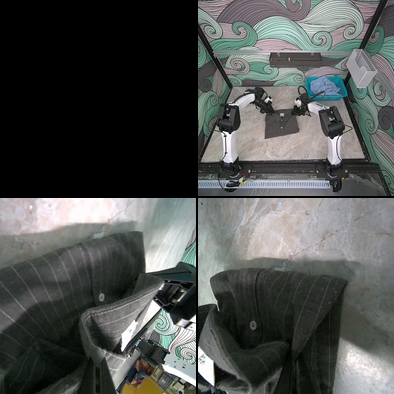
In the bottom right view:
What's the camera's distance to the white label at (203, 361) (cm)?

12.3 cm, roughly.

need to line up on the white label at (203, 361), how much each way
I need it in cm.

Shift 10.0 cm left and 3.0 cm down.

